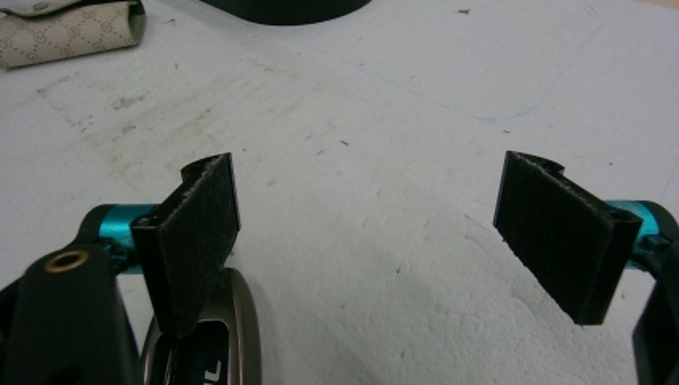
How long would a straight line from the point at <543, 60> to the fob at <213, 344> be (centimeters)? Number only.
25.8
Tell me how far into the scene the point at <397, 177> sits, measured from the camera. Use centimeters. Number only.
18.0
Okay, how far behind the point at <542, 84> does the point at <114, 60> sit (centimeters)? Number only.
5.3
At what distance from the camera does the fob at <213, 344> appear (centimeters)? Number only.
12.1
